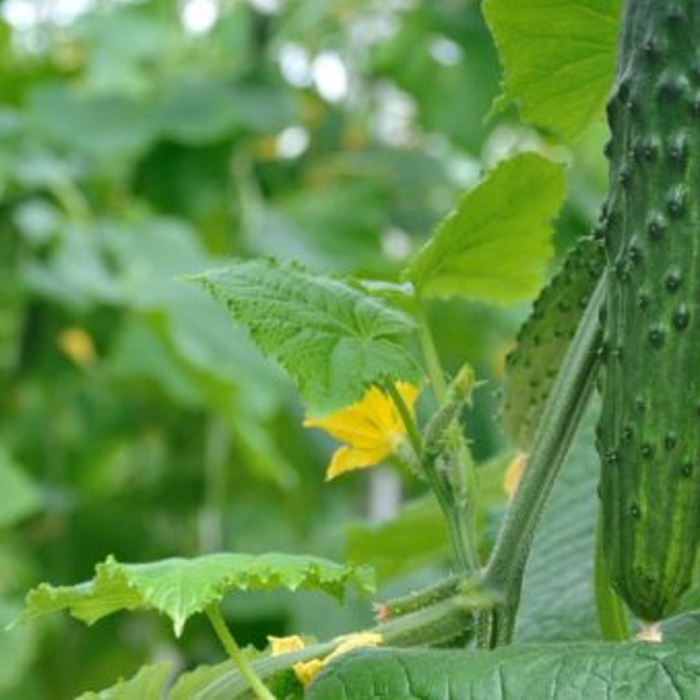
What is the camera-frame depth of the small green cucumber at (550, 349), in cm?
68.3
